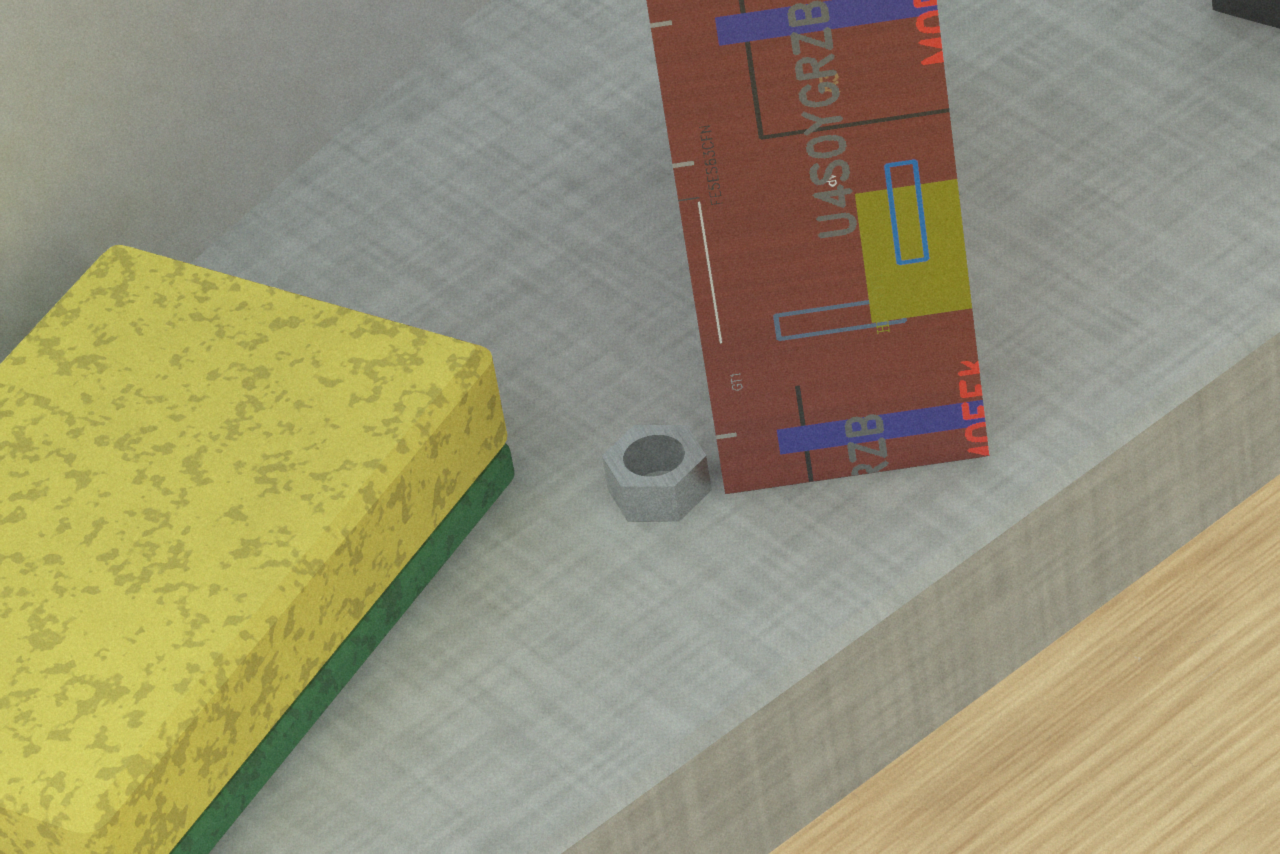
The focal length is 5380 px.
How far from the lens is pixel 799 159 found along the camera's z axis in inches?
28.04

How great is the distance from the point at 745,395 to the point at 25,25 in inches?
4.52

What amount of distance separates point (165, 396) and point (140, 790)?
74 millimetres

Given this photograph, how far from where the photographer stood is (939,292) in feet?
2.39

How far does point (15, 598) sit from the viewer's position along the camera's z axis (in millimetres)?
717

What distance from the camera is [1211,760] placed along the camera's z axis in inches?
77.48

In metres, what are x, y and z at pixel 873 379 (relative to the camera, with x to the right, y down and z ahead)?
(0.032, -0.007, 0.738)

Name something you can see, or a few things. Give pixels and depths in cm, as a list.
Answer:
- nut (651,457): 75.5 cm

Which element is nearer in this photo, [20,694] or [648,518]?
[20,694]

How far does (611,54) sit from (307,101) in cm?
4.9

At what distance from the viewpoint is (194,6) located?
786 mm

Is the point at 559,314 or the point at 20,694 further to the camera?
the point at 559,314

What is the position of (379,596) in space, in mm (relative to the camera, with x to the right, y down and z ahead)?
(-35, 23, 732)

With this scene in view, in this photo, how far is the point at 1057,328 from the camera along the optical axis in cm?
76.8

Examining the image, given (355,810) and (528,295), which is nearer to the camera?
(355,810)

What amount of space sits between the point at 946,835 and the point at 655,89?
1157 millimetres

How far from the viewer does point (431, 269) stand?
2.614 feet

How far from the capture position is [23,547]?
72.4cm
